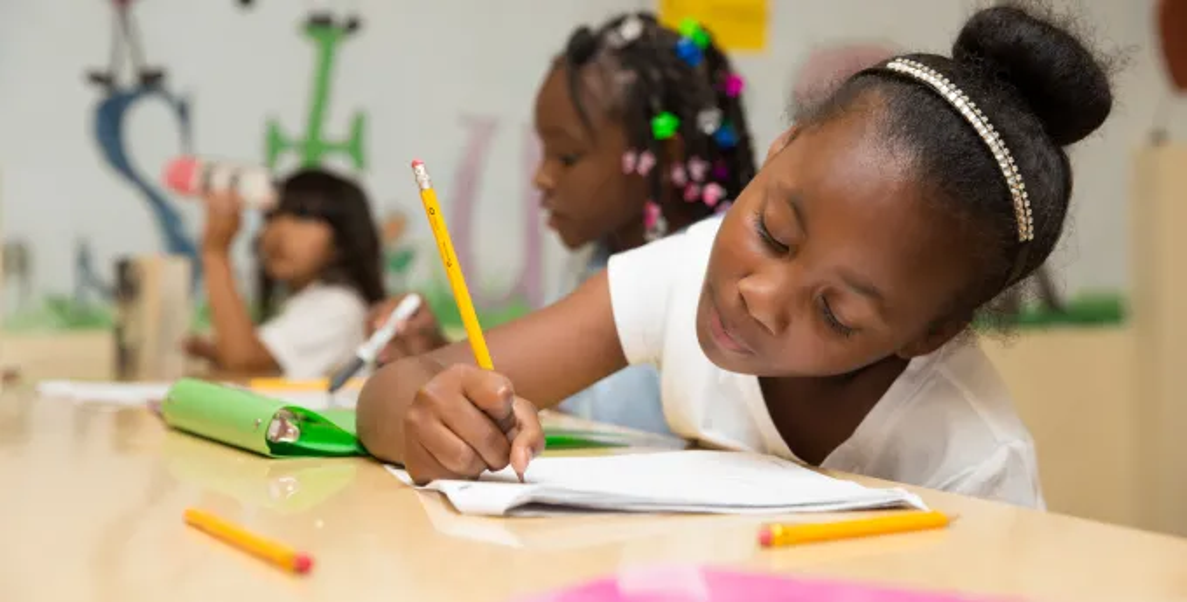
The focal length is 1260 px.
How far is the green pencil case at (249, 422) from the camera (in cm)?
77.1
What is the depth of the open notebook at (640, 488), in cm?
60.6
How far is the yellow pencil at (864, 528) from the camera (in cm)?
52.6
